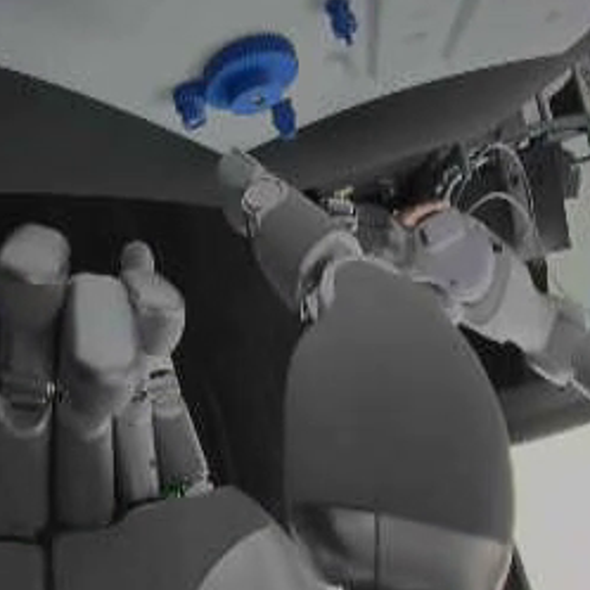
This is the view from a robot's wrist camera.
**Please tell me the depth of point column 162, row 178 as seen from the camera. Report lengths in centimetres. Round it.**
Maybe 36 cm.

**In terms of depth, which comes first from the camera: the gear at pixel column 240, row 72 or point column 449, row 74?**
The gear at pixel column 240, row 72 sits closer.

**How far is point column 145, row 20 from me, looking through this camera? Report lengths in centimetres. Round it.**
About 12 cm.

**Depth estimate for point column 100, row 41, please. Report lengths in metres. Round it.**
0.11 m.

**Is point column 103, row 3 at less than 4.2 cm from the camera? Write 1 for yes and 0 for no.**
0

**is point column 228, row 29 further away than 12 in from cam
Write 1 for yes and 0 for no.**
0

